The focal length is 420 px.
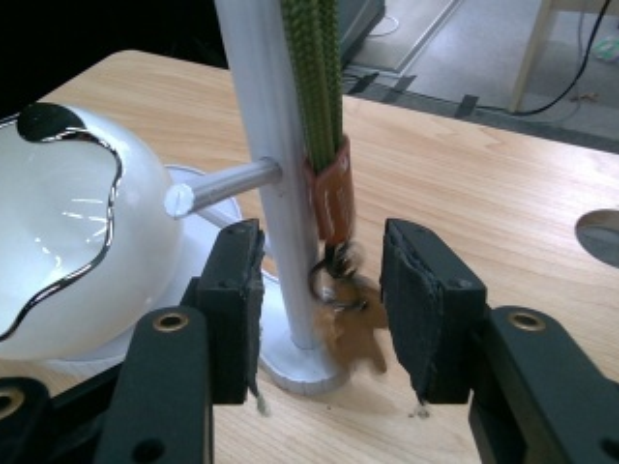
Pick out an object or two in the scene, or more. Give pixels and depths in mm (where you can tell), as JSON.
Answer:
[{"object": "green lanyard", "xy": [316, 78], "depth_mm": 86}, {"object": "post", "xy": [267, 116], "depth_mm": 111}, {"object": "blurred brown key", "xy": [358, 339]}, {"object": "orange tag", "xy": [331, 198], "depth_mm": 115}]

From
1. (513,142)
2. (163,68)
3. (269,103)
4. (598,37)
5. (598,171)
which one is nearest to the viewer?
(269,103)

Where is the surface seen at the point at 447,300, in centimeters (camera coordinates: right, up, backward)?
(2.4, -1.2, -7.4)

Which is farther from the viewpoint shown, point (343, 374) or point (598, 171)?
point (598, 171)

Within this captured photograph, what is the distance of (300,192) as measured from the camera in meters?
0.121

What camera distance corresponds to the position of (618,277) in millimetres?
246

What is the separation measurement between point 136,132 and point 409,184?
25.1cm

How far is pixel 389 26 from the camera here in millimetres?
1800

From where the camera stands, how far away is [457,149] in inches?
12.94

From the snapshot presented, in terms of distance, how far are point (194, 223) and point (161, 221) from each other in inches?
3.26

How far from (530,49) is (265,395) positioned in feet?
4.462

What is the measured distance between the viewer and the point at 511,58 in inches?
60.92

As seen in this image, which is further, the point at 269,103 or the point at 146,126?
the point at 146,126

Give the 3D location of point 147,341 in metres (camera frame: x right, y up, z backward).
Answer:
(-0.025, -0.017, -0.064)

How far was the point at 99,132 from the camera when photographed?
19.1 centimetres

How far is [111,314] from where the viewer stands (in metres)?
0.189

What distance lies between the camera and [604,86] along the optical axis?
1.394 metres

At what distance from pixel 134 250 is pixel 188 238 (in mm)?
91
